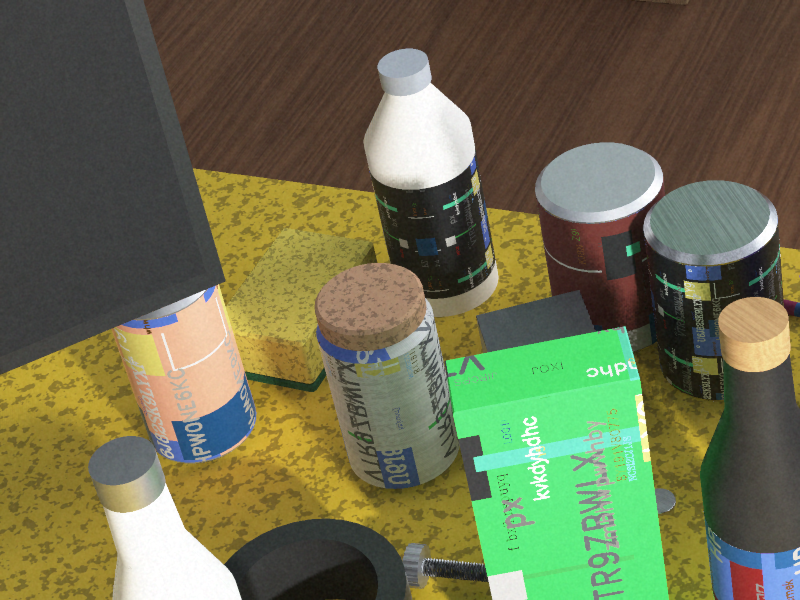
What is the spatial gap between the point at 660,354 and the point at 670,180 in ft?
4.39

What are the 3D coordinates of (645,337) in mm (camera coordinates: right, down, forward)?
(145, 22, 1217)

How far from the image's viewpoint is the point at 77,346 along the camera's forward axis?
1323mm

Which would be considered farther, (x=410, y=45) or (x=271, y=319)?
(x=410, y=45)

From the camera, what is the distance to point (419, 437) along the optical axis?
3.755 feet

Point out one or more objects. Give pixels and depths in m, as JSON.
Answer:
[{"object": "bottle", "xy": [430, 187], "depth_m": 1.219}, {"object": "bolt", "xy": [431, 567], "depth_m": 1.103}]

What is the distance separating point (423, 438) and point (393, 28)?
1789 mm

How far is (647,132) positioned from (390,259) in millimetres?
1358

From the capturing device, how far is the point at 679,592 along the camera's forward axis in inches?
42.52

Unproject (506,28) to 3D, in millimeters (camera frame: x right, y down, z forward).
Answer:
(147, -373, 2826)

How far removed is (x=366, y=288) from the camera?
112.2 centimetres

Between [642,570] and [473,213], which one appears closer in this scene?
[642,570]

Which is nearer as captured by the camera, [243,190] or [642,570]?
[642,570]

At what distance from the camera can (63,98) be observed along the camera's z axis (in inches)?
39.37

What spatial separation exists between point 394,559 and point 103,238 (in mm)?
224

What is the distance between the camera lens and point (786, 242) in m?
2.38

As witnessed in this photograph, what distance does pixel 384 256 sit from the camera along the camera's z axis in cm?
133.9

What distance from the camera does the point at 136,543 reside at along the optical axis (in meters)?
0.90
